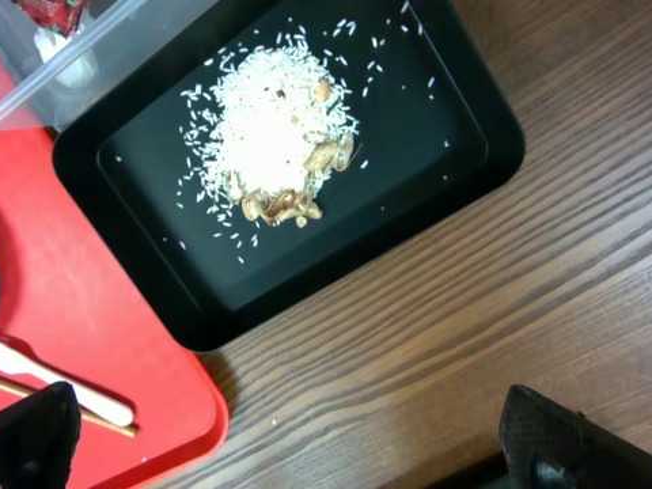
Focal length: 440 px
Operator: I'd like the distance from the camera to the white fork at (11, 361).
(a) 184 mm (b) 41 mm (c) 390 mm (d) 87 mm
Robot: c
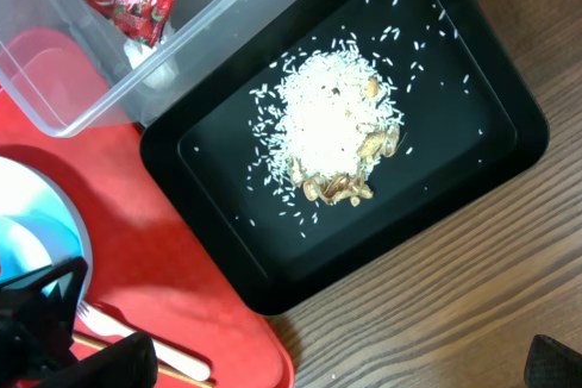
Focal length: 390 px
Operator: I'd like the distance from the camera to the white fork.
(a) 793 mm (b) 1595 mm (c) 394 mm
Robot: c
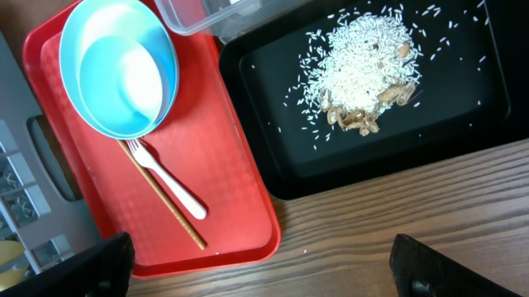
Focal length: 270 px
Operator: I'd like the distance from the camera to the white fork.
(a) 244 mm (b) 383 mm (c) 600 mm (d) 942 mm
Robot: b
